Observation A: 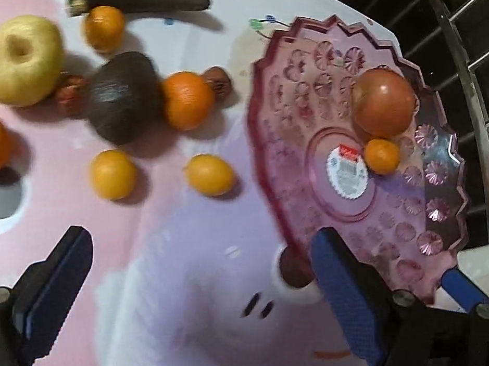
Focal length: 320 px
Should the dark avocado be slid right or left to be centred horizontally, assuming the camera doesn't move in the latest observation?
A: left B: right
B: right
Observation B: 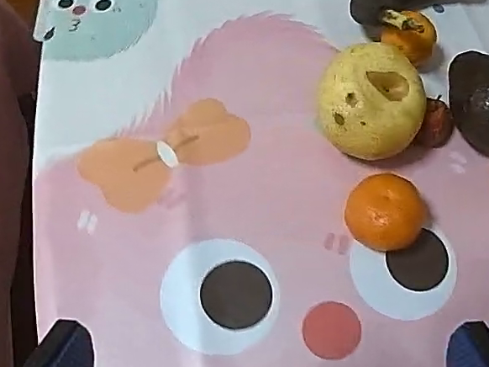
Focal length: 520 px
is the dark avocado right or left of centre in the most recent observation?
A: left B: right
B: right
